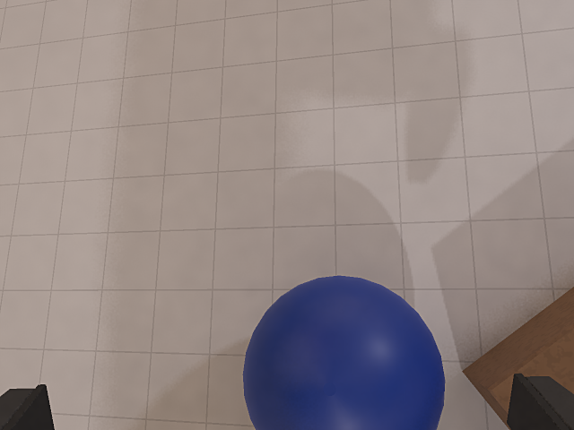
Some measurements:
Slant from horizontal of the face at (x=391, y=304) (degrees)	62
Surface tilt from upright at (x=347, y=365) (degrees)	80
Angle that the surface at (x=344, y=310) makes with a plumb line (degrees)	53
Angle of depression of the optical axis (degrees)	72
